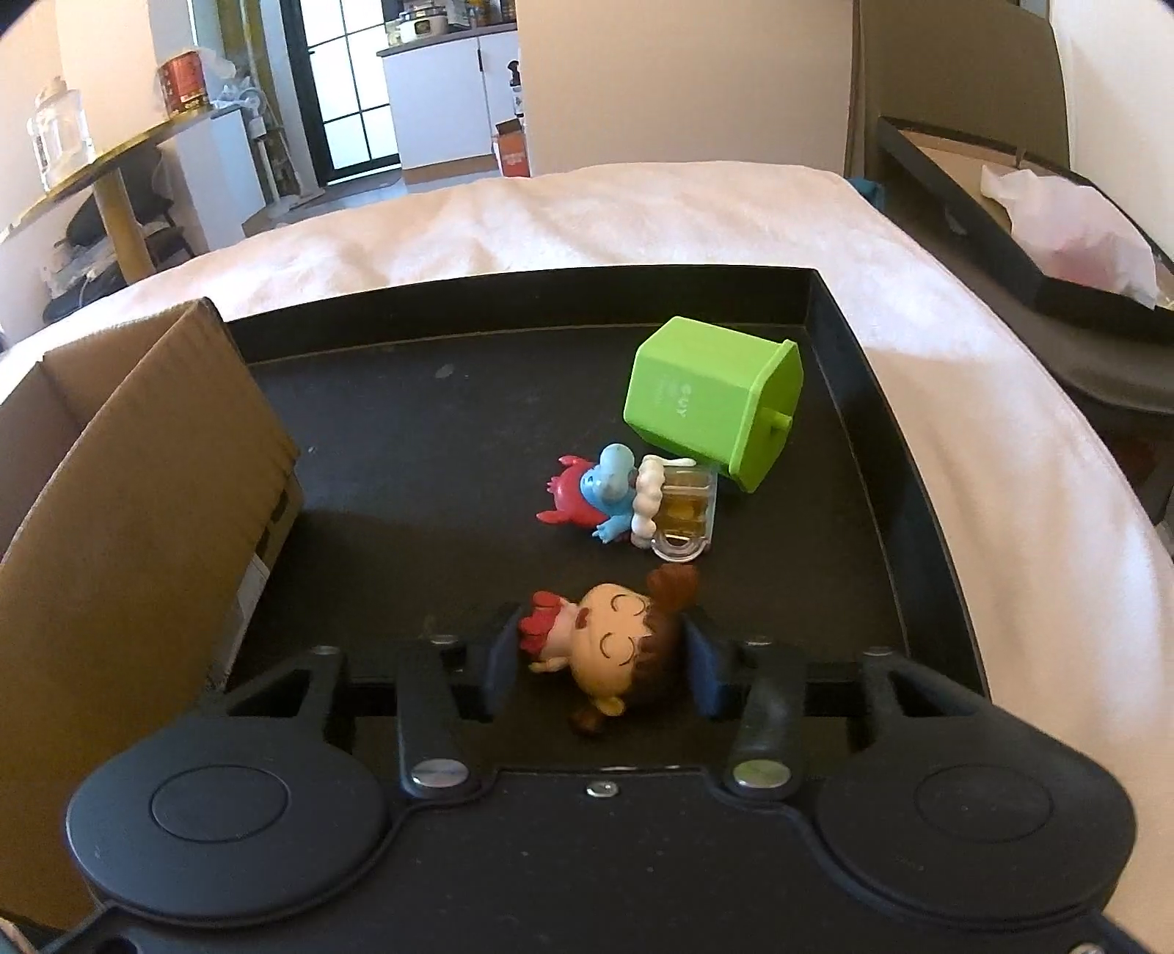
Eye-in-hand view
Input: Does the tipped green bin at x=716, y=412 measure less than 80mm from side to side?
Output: Yep.
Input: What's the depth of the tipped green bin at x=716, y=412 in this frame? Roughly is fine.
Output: Approx. 176mm.
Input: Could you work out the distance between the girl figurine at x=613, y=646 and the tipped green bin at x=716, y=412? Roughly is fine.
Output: Approx. 90mm.
